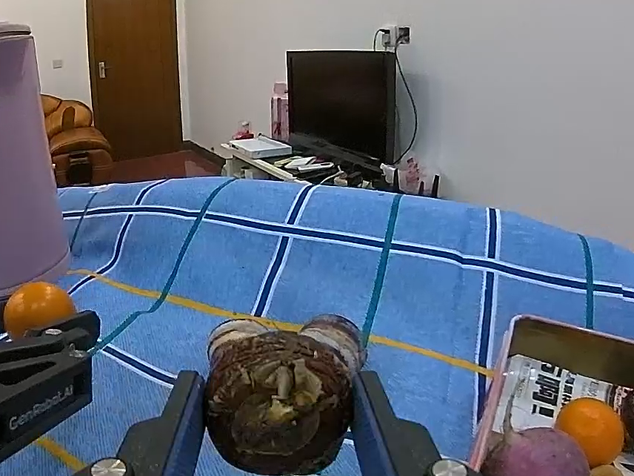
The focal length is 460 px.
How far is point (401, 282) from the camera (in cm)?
31.0
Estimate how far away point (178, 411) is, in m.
0.096
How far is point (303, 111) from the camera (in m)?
2.145
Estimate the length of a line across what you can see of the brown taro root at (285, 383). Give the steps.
Actual size: about 3.7 cm
Endpoints: (285, 329), (285, 475)
Size in the image = 475 - 329 = 146 px
